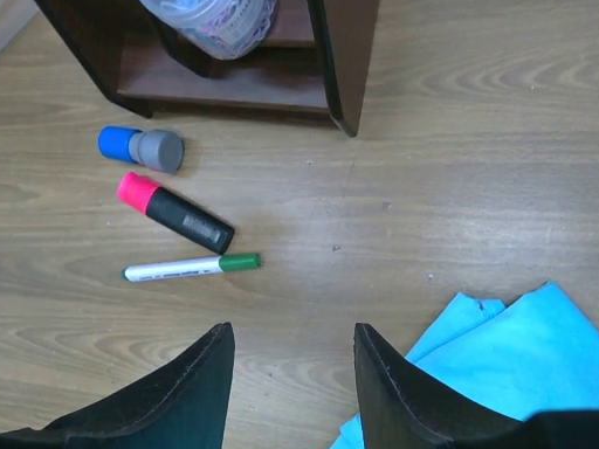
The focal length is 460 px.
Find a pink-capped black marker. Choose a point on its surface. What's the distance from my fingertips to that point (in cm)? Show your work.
Where the fingertips would meet: pixel (292, 334), depth ≈ 14.9 cm
Pink-capped black marker: pixel (139, 192), depth ≈ 36.9 cm
Ahead = object depth − fingertip depth = 36.9 − 14.9 = 22.0 cm
Right of the fingertips ≈ -13.2 cm
Down from the fingertips ≈ -8.5 cm
Straight-line distance = √(ahead² + right² + down²) = √(22.0² + (-13.2)² + (-8.5)²) = 27.0 cm
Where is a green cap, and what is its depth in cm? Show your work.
Pixel: (239, 262)
Edge pixels: (219, 264), (260, 261)
Size in the image = √((260 − 219)² + (264 − 261)²) = 41 px
Physical size ≈ 3.2 cm
Depth = focal length × physical size / size in the image = 460 × 3.2 / 41 = 35.9 cm
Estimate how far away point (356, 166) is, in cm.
33.6
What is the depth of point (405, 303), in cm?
32.5
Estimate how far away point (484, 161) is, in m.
0.311
